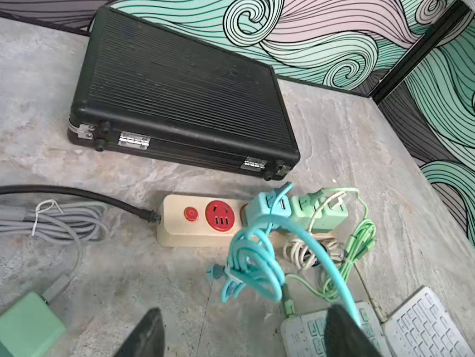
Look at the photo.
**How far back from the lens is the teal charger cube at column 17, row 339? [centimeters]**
About 21.8 centimeters.

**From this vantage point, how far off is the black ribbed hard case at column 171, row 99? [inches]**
About 15.1 inches.

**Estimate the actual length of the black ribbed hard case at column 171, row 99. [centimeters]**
About 28.6 centimeters.

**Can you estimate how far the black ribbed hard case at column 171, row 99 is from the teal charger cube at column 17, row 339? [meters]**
About 0.256 meters.

